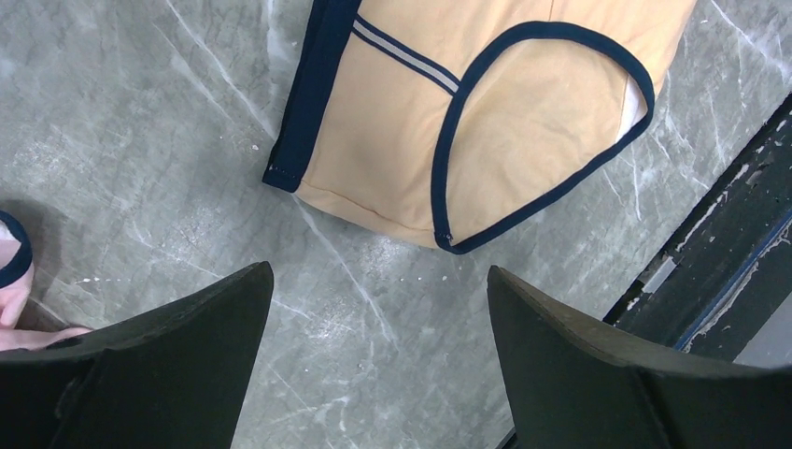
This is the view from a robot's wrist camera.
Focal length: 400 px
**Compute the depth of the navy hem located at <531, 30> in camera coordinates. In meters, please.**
Roughly 0.210m

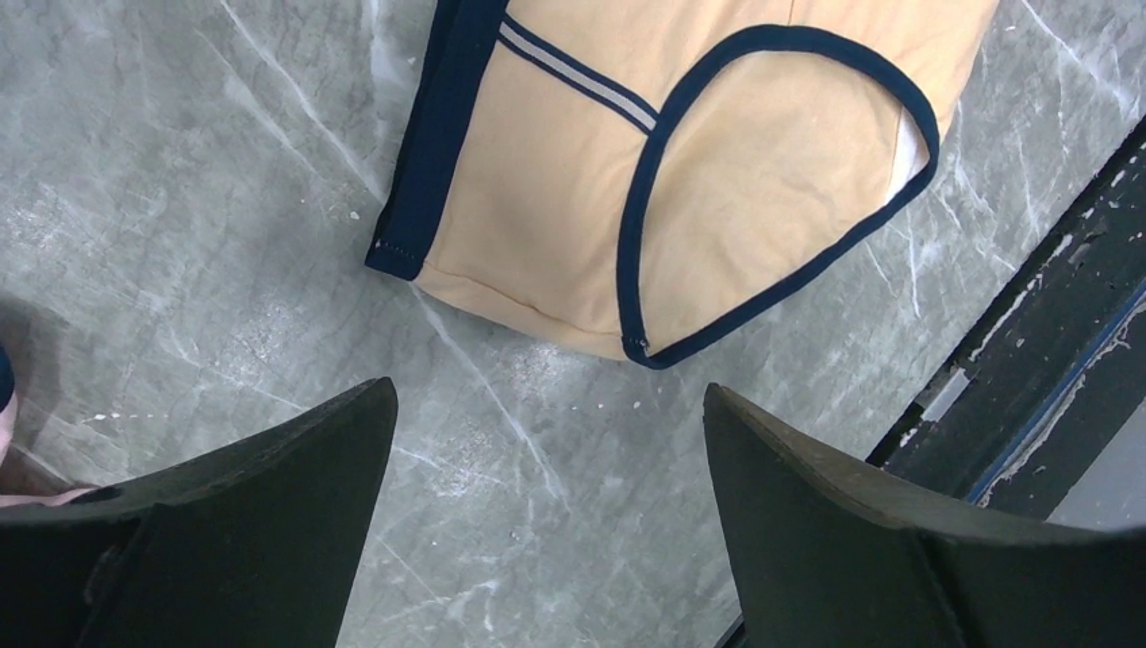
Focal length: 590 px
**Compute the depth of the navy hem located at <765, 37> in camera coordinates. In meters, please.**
Roughly 0.205m

